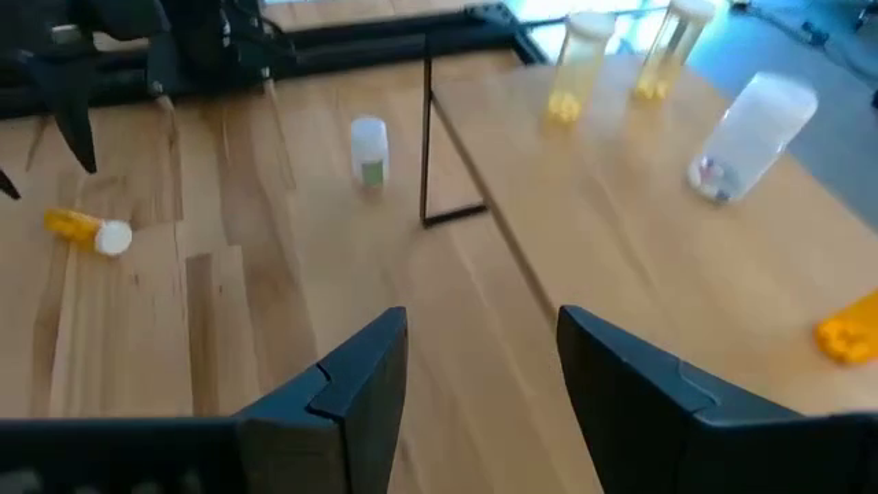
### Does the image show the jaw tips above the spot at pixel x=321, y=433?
yes

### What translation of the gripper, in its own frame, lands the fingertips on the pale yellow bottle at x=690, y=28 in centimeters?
13.1cm right, 8.5cm up, 19.0cm forward

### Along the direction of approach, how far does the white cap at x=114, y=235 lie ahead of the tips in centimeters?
about 24.1cm

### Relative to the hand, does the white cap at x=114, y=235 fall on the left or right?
left

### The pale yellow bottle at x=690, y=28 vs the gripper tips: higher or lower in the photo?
higher

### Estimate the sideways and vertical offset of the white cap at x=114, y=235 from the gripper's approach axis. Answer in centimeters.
28.2cm left, 6.1cm down

